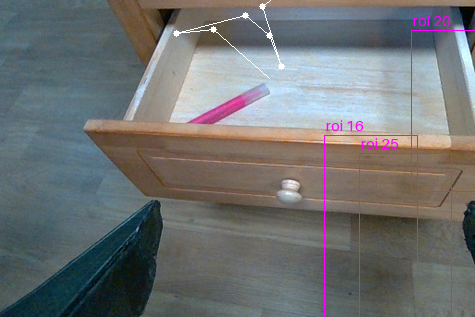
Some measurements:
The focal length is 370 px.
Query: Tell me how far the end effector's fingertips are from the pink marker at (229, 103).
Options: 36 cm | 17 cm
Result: 36 cm
